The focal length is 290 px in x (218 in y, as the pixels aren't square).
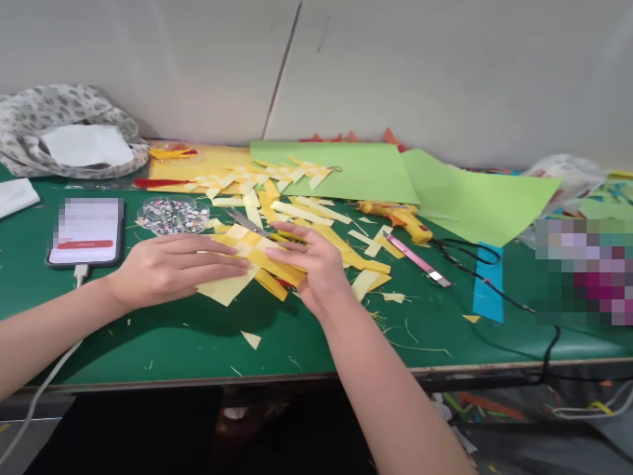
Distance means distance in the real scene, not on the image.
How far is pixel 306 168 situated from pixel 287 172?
4.3 cm

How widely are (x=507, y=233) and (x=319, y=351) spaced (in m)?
0.470

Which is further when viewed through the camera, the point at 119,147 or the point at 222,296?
the point at 119,147

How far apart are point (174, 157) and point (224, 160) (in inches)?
3.66

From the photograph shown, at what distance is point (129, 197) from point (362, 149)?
489 millimetres

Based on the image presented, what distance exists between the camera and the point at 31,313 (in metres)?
0.185

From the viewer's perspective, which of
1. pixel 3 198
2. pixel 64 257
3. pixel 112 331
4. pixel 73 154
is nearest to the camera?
pixel 112 331

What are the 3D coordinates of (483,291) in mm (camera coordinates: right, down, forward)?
(224, 102, 468)

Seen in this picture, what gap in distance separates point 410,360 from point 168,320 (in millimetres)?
265

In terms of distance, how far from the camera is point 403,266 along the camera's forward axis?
457 millimetres

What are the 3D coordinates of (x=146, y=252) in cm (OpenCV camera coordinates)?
(-14.0, 1.5, 21.7)

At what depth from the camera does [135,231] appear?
348 millimetres

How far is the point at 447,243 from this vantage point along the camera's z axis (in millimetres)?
546

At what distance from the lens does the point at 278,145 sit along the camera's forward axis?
2.075ft

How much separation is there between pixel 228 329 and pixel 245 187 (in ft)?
1.054

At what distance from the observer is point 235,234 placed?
0.294 m

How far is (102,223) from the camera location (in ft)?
1.089

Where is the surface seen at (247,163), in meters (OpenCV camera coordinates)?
(-0.131, -0.182, 0.555)

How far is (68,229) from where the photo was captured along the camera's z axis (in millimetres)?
310

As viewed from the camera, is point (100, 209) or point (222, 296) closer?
point (222, 296)

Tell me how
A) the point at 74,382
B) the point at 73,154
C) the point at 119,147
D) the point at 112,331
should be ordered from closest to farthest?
the point at 74,382 < the point at 112,331 < the point at 73,154 < the point at 119,147

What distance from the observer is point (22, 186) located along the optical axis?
345 mm

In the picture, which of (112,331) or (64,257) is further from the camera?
(64,257)
